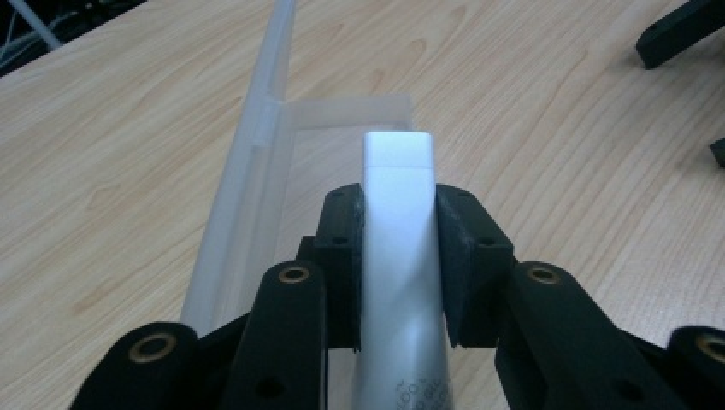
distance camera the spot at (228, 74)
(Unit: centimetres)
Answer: 26.5 centimetres.
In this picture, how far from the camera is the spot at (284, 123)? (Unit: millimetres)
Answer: 228 millimetres.
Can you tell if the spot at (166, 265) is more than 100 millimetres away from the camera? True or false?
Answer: True.
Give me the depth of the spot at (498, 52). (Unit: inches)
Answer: 9.5 inches.
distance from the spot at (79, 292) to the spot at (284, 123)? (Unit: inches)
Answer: 5.5 inches.
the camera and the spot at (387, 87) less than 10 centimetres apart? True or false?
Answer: False.
